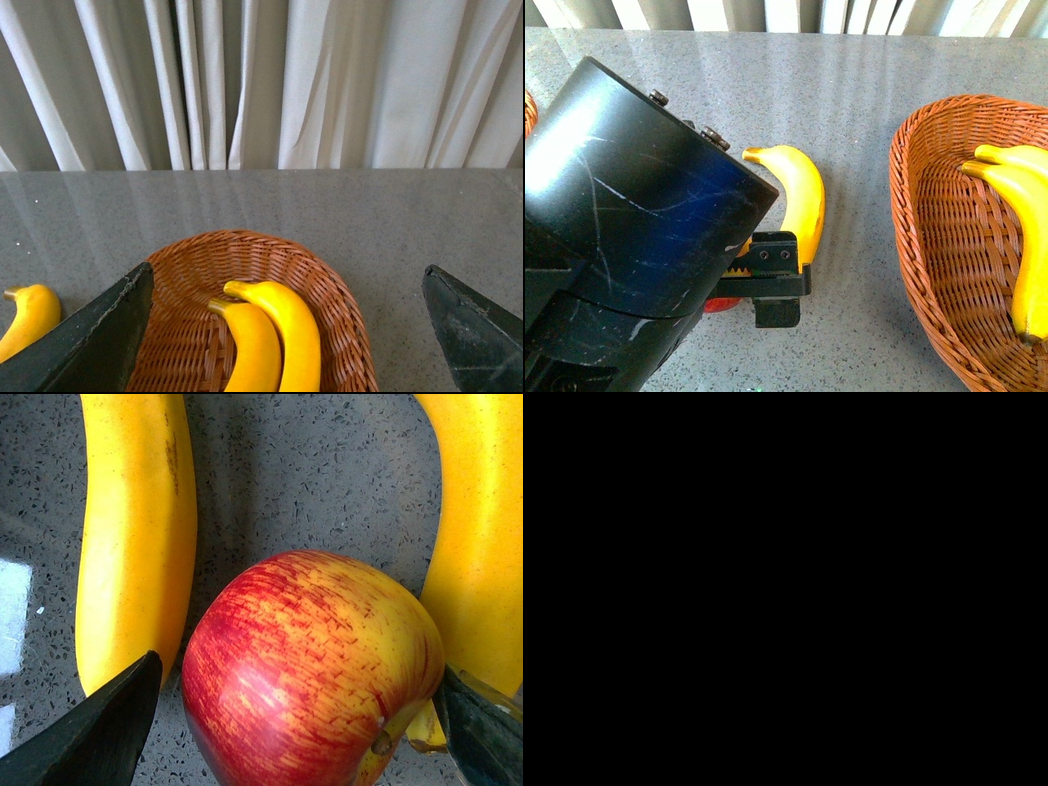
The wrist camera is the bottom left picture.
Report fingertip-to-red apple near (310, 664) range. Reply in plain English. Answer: The Euclidean distance from the gripper fingertips to the red apple near (310, 664) is 1.3 in.
